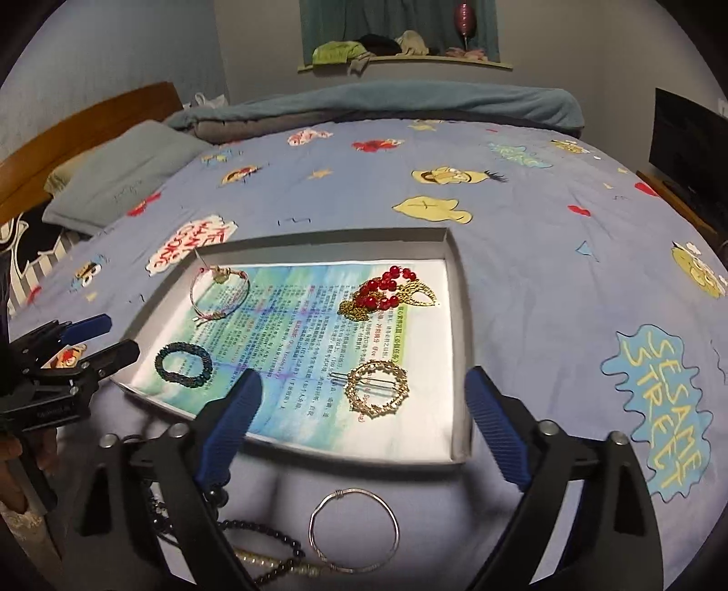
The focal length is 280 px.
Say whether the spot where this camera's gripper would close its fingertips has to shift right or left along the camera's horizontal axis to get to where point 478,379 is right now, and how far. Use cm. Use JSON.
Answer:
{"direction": "right", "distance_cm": 4.3}

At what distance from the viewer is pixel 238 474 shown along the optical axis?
0.448 ft

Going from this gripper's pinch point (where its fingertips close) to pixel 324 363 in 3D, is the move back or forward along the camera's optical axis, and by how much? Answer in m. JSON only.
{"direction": "forward", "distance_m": 0.065}

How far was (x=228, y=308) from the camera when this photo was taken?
253mm

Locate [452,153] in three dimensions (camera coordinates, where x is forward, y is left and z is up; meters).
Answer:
(0.511, -0.192, 0.304)

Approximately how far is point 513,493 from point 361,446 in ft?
0.306

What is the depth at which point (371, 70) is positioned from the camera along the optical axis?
1.571 meters

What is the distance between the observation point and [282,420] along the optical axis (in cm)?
16.4

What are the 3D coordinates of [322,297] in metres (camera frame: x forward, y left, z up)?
(0.244, 0.033, 0.000)

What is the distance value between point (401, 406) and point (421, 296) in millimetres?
96

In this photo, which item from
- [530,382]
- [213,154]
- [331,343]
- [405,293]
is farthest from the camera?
[213,154]

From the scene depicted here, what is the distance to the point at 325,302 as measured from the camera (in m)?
0.240

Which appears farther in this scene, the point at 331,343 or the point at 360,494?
the point at 331,343

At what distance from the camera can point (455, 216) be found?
312 mm

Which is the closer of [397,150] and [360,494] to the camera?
[360,494]

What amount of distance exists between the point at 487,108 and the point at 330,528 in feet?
3.712

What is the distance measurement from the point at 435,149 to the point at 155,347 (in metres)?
0.621

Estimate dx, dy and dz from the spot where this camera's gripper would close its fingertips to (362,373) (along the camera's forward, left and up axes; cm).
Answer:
(5.4, 0.0, -1.4)

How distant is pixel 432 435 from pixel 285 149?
0.785 metres

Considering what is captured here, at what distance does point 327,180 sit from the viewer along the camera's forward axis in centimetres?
46.5

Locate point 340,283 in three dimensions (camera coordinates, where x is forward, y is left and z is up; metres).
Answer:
(0.252, 0.018, 0.013)

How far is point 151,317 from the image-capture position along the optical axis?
0.775 feet

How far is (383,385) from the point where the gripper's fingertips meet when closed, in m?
0.050

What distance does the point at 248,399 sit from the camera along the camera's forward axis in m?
0.094

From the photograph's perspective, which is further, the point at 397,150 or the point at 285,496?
the point at 397,150

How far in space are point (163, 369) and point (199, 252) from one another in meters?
0.155

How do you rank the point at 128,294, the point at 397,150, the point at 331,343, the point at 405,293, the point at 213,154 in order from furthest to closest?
the point at 213,154, the point at 397,150, the point at 128,294, the point at 405,293, the point at 331,343
